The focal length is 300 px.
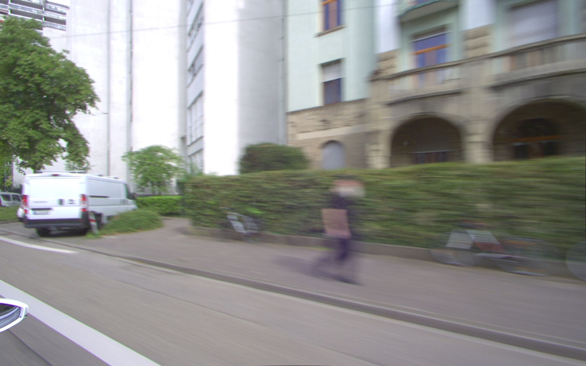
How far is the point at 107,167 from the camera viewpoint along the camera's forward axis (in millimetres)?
33619

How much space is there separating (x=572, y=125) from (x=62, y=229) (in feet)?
57.7

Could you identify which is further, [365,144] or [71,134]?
[71,134]

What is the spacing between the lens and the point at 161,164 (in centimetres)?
2063

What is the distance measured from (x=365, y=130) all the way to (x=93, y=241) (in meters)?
10.9

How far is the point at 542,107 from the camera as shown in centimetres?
932

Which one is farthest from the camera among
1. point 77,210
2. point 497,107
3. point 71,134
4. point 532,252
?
point 71,134

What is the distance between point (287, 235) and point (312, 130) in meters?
7.72

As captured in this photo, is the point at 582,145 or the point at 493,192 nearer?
the point at 493,192

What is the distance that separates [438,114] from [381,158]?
7.35 feet

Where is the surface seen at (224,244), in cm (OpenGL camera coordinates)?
(-191, -150, -837)

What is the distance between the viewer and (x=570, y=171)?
497 cm

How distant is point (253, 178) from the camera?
892cm

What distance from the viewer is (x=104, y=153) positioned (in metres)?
33.5

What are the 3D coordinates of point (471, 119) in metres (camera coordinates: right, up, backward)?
(5.40, 2.01, -9.10)

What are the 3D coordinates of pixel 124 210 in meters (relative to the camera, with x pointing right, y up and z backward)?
(-7.67, -0.96, -13.63)

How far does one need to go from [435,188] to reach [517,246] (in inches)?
70.9

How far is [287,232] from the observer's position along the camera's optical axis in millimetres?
8062

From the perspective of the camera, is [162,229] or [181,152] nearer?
[162,229]

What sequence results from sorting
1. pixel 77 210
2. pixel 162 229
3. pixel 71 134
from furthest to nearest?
1. pixel 71 134
2. pixel 162 229
3. pixel 77 210

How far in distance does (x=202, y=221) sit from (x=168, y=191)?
12.6m

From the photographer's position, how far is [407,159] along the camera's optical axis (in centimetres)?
1158

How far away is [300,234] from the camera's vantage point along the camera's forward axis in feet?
26.0
